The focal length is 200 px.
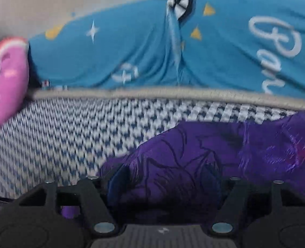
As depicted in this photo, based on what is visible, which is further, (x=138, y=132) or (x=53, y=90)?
(x=53, y=90)

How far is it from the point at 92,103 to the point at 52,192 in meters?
0.362

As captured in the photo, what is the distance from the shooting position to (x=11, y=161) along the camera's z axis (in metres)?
0.354

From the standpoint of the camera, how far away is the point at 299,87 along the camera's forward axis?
0.248 meters

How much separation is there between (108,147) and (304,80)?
322 mm

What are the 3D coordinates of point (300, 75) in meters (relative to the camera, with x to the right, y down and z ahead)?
(0.224, -0.073, 0.239)

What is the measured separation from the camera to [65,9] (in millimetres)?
492

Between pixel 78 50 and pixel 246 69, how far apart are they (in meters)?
0.372

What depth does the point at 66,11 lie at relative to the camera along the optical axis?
49.4cm

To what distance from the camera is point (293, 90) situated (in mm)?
255

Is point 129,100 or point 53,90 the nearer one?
point 129,100

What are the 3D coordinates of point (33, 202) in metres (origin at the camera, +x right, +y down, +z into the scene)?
(-0.053, 0.034, 0.072)

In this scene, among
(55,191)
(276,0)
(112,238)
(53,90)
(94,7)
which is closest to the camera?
(112,238)

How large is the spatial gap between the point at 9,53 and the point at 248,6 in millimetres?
631

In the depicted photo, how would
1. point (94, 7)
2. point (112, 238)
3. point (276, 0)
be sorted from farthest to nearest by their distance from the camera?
point (94, 7) > point (276, 0) > point (112, 238)

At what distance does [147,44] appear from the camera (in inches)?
13.77

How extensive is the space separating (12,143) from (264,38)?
56.0cm

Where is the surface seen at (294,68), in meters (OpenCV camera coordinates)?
(0.213, -0.084, 0.240)

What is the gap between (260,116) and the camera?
10.17 inches

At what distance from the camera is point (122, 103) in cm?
38.4

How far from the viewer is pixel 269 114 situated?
0.257 meters

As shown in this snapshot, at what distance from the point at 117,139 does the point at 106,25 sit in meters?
0.245
